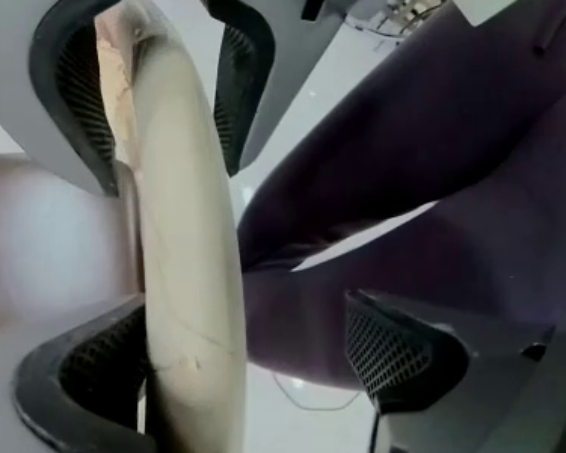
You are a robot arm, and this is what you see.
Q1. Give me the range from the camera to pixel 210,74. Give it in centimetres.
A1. 88.0

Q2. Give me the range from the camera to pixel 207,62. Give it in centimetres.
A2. 88.4

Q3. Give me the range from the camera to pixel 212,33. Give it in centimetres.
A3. 92.9

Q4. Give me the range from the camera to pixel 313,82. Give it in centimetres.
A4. 112.6

